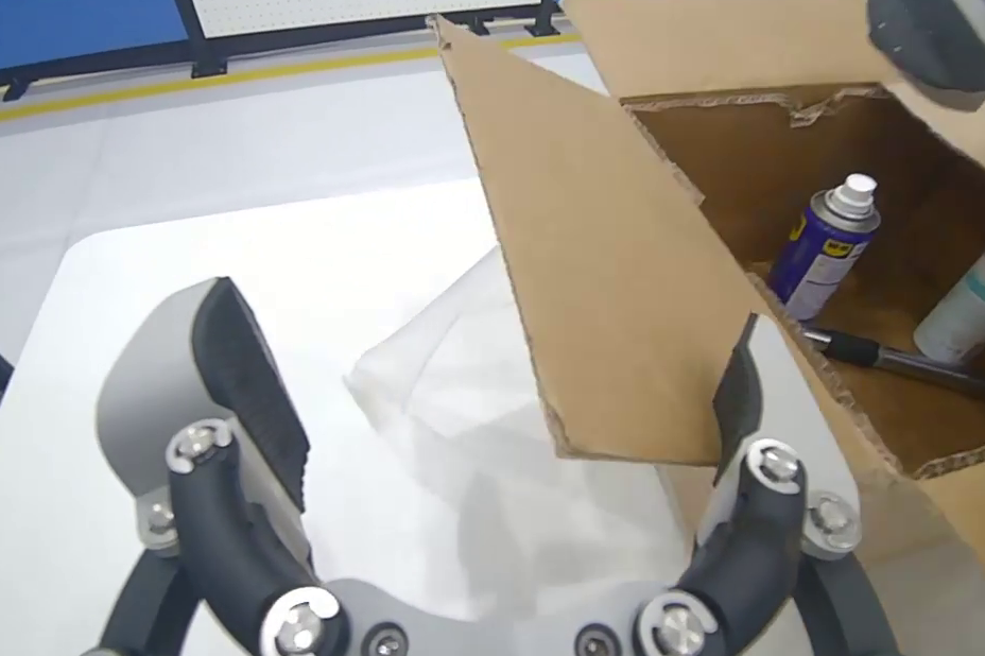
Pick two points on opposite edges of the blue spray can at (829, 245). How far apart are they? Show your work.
Physical span ≈ 4.3 cm
Endpoints: (798, 223), (854, 263)
Span in pixels = √((854 − 798)² + (263 − 223)²) = 69 px
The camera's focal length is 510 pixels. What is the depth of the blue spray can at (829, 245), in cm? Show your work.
Depth = focal length × physical span ÷ span in pixels = 510 × 4.3 ÷ 69 = 31.8 cm
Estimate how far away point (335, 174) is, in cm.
158.5
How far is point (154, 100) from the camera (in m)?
1.898
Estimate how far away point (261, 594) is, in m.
0.062
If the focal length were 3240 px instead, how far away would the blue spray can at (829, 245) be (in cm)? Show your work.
Depth = focal length × physical span ÷ span in pixels = 3240 × 4.3 ÷ 69 = 201.9 cm
